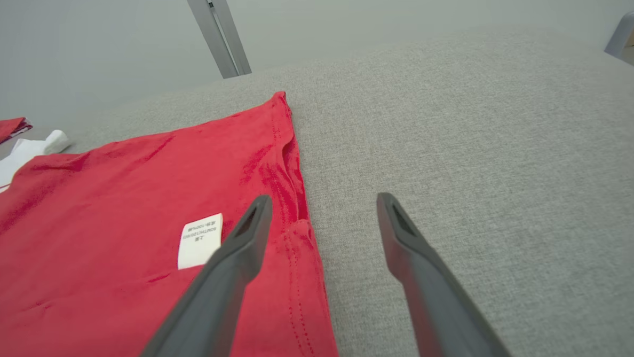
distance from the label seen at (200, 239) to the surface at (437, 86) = 24.8 cm
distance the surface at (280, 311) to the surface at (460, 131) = 18.5 cm
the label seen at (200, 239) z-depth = 16.2 cm
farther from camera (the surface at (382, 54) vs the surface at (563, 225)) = the surface at (382, 54)
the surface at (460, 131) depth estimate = 20.9 cm
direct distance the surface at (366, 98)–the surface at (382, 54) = 11.5 cm
